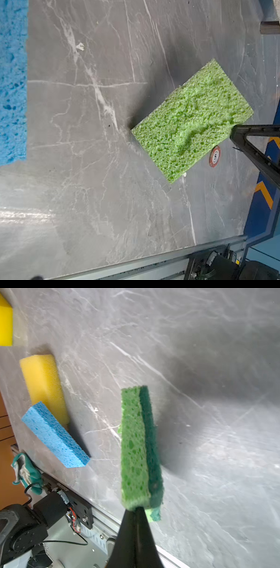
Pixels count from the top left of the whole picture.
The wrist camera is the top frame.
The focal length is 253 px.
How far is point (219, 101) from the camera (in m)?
0.274
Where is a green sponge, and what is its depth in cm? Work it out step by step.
Location: (192, 121)
Endpoints: (149, 156), (235, 86)
Size in the image = √((235 − 149)² + (156 − 86)²) = 111 px
Real size ≈ 11.8 cm
Distance = focal length × real size ÷ size in the image = 253 × 11.8 ÷ 111 = 26.9 cm
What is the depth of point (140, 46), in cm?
27.1
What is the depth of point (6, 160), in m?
0.169
